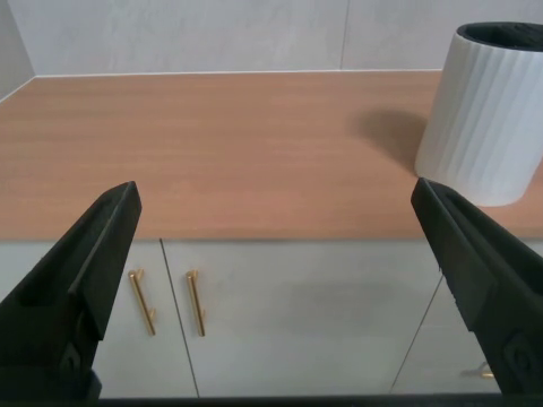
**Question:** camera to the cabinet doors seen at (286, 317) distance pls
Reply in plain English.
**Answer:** The z-distance from the camera to the cabinet doors seen at (286, 317) is 61 centimeters.

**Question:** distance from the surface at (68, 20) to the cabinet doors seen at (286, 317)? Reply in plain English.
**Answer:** The segment joining the surface at (68, 20) and the cabinet doors seen at (286, 317) has a length of 85 centimeters.

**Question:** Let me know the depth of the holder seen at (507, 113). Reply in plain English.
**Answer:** The holder seen at (507, 113) lies at roughly 43 centimeters from the camera.

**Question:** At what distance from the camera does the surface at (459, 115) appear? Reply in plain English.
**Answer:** The distance between the lens and the surface at (459, 115) is 47 centimeters.

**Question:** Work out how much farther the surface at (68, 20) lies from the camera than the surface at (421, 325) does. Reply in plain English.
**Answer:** The offset in depth of the surface at (68, 20) relative to the surface at (421, 325) is 22 centimeters.

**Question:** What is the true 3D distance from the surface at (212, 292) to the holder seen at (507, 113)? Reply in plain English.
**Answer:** The distance separating the surface at (212, 292) and the holder seen at (507, 113) is roughly 45 centimeters.

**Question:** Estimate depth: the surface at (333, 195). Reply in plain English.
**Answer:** The photo places the surface at (333, 195) at a depth of 52 centimeters.

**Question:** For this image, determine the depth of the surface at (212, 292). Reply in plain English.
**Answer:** Along the camera's viewing axis, the surface at (212, 292) is 56 centimeters out.

